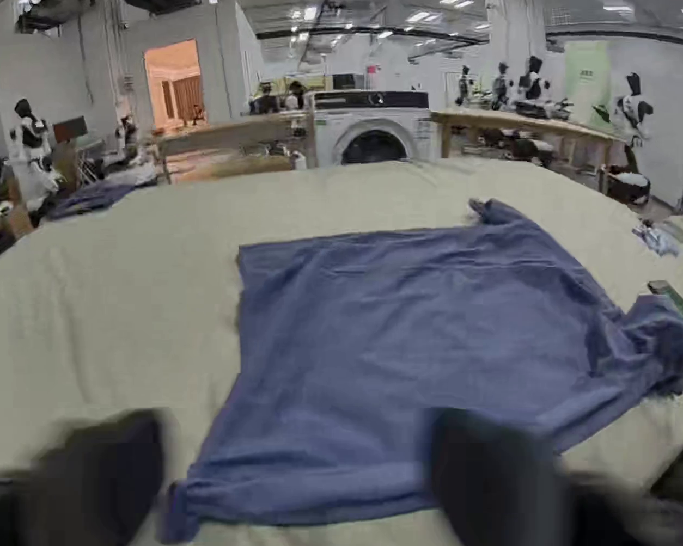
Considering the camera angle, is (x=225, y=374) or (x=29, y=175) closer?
(x=225, y=374)

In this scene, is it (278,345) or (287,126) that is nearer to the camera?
(278,345)

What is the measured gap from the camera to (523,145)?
363.7cm

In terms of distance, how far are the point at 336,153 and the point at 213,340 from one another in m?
1.312

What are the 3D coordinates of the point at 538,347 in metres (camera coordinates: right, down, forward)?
(0.225, 0.082, 0.304)

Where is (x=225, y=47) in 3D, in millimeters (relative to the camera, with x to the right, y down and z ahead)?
(-2078, -4409, 4678)

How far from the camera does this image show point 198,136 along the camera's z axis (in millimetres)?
1331

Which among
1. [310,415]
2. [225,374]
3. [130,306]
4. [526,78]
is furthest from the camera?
[526,78]

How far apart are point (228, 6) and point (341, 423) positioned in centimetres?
698.5

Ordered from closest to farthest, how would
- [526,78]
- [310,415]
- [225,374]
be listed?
[310,415] < [225,374] < [526,78]

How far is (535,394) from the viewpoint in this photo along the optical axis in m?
0.254

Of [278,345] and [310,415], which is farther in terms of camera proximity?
[278,345]

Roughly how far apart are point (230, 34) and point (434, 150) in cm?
561.6

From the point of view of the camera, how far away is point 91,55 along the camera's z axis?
3.430 m

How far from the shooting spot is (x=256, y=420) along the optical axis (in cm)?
23.4

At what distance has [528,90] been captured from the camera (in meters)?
3.347

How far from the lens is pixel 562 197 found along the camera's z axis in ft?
2.541

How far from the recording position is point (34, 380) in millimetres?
229

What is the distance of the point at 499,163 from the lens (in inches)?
43.84

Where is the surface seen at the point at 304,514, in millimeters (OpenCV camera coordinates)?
(-19, 169, 174)

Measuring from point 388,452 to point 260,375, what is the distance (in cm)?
13.3

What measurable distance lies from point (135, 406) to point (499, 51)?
7.570m

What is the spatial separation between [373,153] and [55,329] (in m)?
1.487
